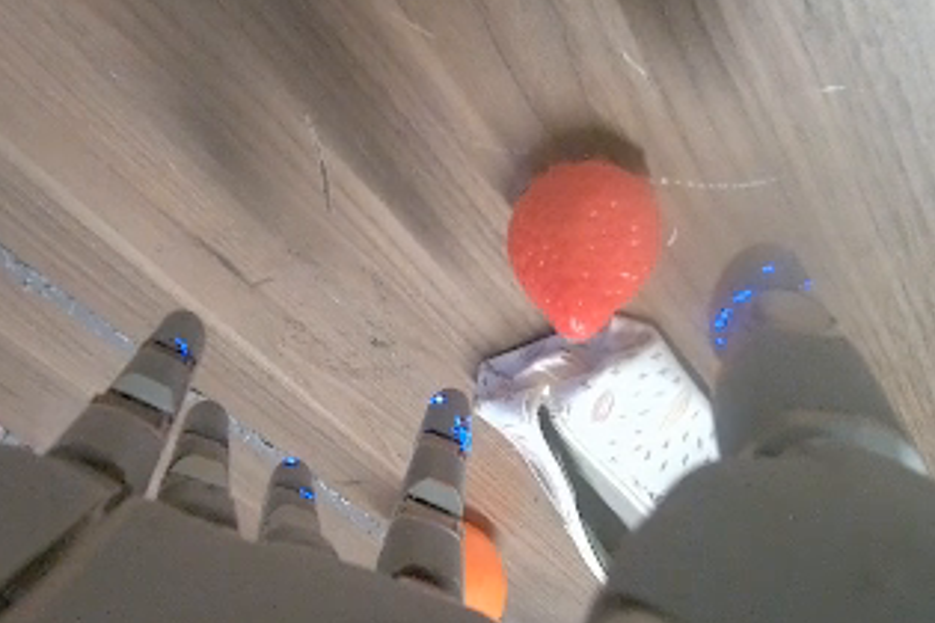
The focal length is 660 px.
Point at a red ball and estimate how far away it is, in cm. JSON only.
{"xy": [586, 221], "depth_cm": 17.1}
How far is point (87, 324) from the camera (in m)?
0.36
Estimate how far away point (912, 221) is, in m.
0.18
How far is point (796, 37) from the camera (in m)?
0.15
